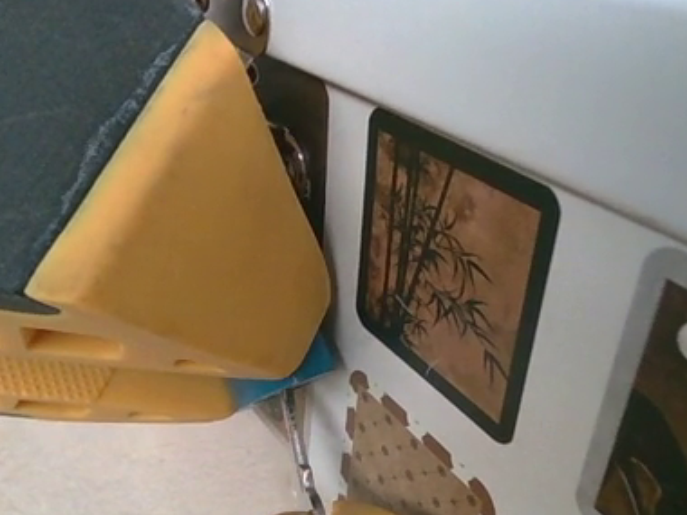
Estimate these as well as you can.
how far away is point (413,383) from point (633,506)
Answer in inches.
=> ~1.2 inches
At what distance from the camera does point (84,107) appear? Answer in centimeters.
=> ~6.8 centimeters
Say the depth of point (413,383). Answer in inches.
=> ~3.4 inches
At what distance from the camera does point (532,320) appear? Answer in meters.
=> ~0.065 meters
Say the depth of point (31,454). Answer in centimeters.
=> ~22.6 centimeters
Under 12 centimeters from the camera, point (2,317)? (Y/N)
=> Y
